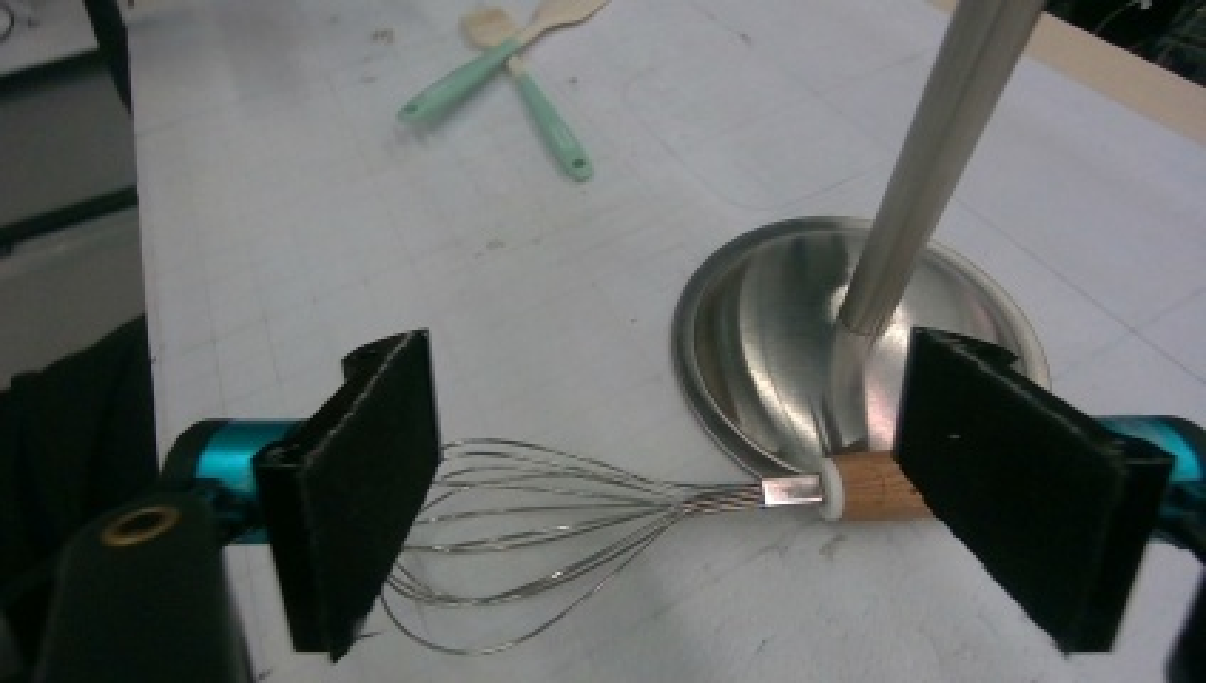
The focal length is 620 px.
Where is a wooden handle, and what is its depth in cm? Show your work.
Location: (880, 496)
Edge pixels: (881, 453), (881, 519)
Apparent size = 519 - 453 = 66 px
True size ≈ 2.1 cm
Depth = focal length * true size / apparent size = 620 * 2.1 / 66 = 19.7 cm
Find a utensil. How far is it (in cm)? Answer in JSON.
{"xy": [564, 143], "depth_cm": 33.7}
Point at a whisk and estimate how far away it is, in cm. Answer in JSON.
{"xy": [524, 496], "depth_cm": 22.6}
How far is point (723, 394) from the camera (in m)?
0.242
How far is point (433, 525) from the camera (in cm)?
22.2
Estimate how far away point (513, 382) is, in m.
0.256
